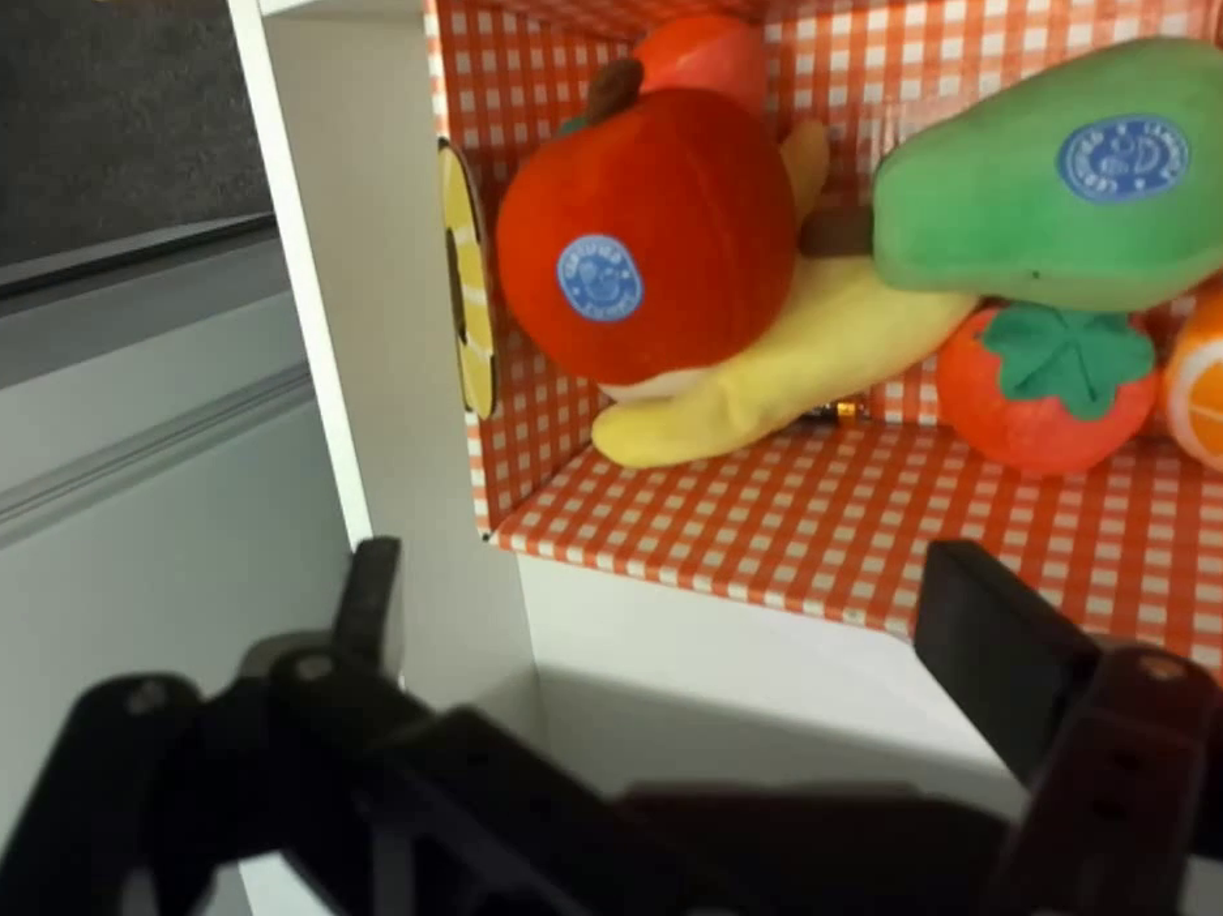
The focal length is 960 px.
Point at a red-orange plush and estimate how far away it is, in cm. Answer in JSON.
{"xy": [644, 222], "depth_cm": 22.4}
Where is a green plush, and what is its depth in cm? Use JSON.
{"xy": [1073, 200], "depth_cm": 21.3}
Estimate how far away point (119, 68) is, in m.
1.572
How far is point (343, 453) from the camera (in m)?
0.360
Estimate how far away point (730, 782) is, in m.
0.423
